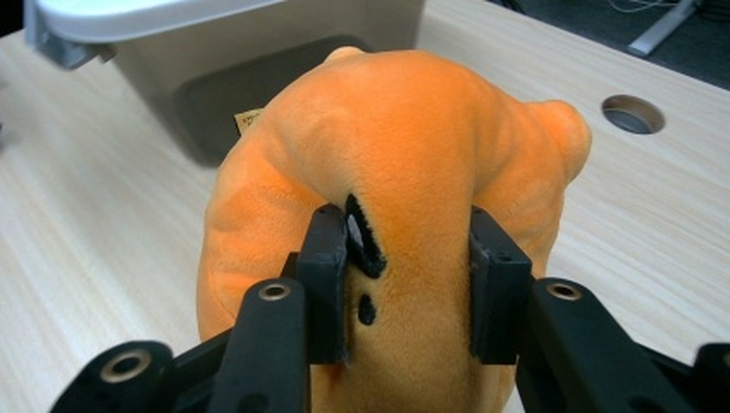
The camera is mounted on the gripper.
Between the spot at pixel (19, 95) and the spot at pixel (288, 234), the object deeper in the scene is the spot at pixel (19, 95).
The camera is separated from the spot at pixel (600, 210) by 0.262 m.
Between the spot at pixel (489, 92) and the spot at pixel (317, 245), the one more in the foreground is the spot at pixel (317, 245).
Relative to the camera, the spot at pixel (708, 300) sits at a depth of 0.224 m.
